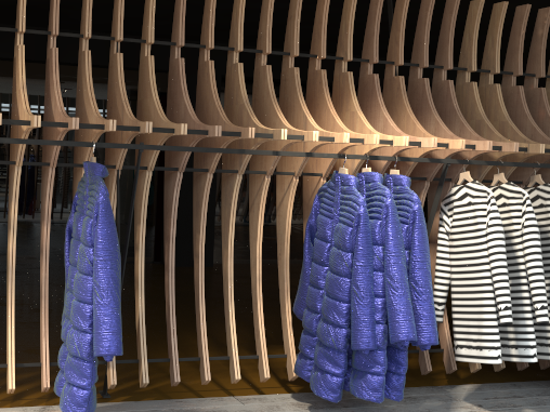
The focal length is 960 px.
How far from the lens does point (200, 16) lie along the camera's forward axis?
33.3 ft

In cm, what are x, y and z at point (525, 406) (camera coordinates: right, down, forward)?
(148, 118, 574)

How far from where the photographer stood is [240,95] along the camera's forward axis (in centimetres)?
565

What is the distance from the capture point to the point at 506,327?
5.59m

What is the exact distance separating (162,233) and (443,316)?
7277 millimetres

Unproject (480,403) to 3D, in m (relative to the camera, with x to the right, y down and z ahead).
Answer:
(1.21, 1.17, 5.75)

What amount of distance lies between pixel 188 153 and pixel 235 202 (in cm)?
51

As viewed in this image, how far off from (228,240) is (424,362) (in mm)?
1492

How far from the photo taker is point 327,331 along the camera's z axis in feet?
17.2

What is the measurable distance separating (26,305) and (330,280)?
171 inches

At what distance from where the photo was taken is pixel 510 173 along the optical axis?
6273 millimetres

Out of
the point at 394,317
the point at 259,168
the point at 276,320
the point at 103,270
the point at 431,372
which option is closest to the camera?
the point at 103,270

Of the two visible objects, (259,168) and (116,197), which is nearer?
(116,197)

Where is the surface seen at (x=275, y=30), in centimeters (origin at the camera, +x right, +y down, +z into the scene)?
(1, -203, 1102)

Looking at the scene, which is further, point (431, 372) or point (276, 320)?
point (276, 320)

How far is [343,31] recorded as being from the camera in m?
6.05

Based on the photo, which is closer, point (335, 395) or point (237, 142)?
point (335, 395)

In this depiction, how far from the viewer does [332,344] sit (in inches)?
205

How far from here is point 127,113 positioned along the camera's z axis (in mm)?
5168

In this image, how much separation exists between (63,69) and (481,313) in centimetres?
803

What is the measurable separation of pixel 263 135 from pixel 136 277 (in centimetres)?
118

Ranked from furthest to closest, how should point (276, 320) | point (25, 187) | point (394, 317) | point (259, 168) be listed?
point (25, 187), point (276, 320), point (259, 168), point (394, 317)

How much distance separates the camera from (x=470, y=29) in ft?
20.9
